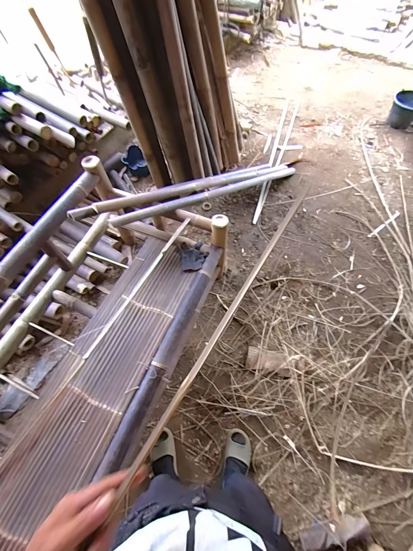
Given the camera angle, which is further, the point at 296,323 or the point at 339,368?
the point at 296,323

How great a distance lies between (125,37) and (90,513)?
5.290 feet

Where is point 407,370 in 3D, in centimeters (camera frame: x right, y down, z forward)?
(101.8, 47.7, 132.3)

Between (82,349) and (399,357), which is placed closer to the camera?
(82,349)

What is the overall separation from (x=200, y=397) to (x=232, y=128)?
5.616ft

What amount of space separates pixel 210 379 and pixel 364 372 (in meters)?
0.776

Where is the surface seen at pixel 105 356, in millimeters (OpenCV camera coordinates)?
(-408, 326, 1057)

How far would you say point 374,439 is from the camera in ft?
3.960

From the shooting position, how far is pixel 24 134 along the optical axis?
1.351m

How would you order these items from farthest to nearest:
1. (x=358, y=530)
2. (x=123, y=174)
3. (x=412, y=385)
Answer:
1. (x=123, y=174)
2. (x=412, y=385)
3. (x=358, y=530)

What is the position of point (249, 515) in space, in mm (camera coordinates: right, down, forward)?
(73, 403, 441)

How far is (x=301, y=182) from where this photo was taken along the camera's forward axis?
1.910m

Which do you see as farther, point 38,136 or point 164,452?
point 38,136

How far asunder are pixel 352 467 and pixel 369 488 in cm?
8.6

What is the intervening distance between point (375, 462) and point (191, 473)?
818 millimetres

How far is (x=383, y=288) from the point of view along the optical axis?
1.525 m

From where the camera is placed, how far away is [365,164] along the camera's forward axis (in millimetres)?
1941

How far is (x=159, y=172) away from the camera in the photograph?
68.69 inches

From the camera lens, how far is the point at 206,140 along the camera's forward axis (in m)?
1.708

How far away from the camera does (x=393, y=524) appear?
1042 millimetres

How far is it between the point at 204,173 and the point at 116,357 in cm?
129.8

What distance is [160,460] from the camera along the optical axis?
1144mm

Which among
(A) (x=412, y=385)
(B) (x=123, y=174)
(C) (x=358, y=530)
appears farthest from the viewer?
(B) (x=123, y=174)
